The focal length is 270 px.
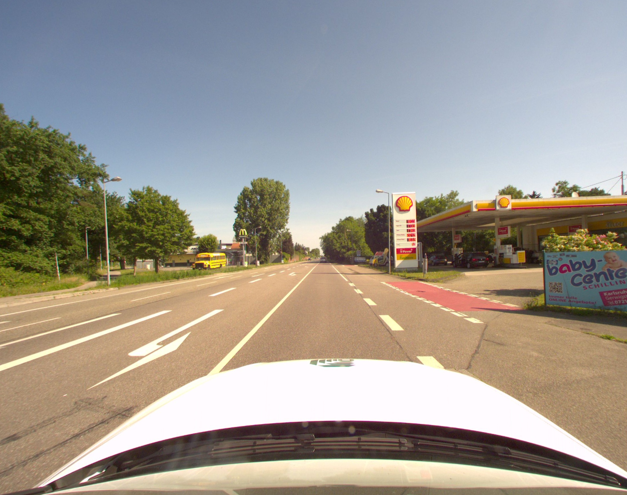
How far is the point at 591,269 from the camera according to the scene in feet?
20.6

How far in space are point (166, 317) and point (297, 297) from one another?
4.45 m

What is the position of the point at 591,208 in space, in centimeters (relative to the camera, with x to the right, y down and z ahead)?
(2335, -325, 2150)

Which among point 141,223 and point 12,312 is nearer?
point 12,312

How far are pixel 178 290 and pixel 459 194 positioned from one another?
54.5 meters

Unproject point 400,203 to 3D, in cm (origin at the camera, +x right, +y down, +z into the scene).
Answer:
(772, -377, 2371)

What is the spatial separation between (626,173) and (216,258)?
57.3 meters

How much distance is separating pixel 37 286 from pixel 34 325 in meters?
15.8

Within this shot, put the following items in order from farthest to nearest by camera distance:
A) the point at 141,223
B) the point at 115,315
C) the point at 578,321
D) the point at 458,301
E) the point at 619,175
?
the point at 619,175, the point at 141,223, the point at 458,301, the point at 115,315, the point at 578,321

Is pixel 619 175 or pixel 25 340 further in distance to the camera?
pixel 619 175

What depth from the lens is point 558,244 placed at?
31.7ft

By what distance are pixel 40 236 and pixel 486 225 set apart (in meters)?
46.7

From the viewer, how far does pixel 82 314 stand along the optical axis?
28.6ft

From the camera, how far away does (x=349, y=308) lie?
7.67 meters

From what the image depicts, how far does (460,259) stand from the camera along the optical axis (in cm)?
2707

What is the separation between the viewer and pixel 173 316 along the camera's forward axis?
7197mm

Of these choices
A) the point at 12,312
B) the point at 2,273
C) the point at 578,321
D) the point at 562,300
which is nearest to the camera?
the point at 578,321

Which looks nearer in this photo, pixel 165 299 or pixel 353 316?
pixel 353 316

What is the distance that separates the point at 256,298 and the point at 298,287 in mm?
3525

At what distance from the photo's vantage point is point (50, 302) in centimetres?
1309

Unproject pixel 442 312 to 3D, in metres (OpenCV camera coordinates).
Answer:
(3.41, 1.70, 6.92)

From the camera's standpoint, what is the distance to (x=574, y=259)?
6.56m

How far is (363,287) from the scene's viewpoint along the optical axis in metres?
13.2
